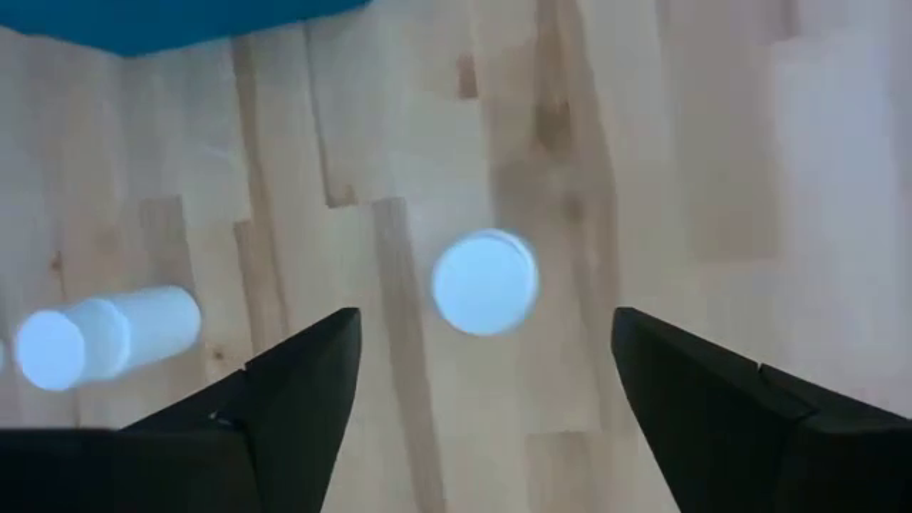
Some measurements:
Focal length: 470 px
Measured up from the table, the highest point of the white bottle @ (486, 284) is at 7 cm.
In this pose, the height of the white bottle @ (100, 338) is 7 cm.
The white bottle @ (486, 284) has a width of 4 cm.
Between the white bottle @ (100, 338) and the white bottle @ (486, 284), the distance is 18 cm.
